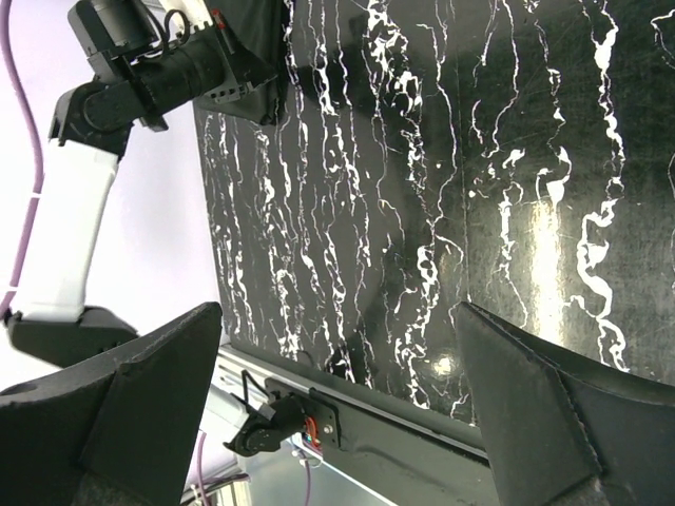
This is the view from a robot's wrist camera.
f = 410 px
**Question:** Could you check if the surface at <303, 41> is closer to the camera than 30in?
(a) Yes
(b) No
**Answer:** (a) Yes

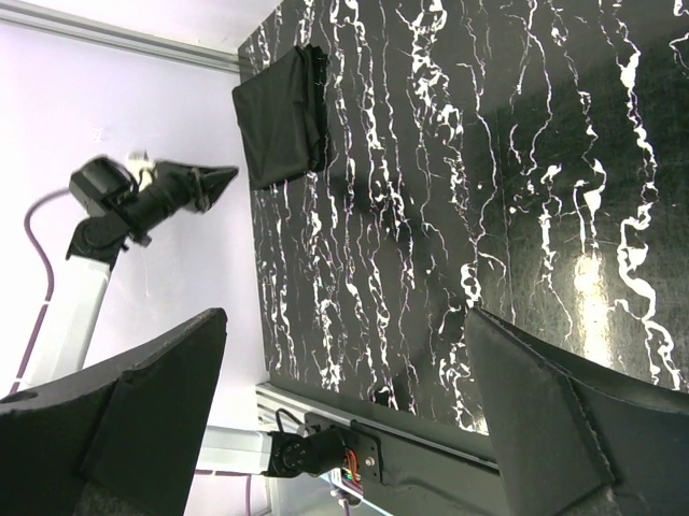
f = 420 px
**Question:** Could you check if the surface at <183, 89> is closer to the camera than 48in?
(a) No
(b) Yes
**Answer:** (b) Yes

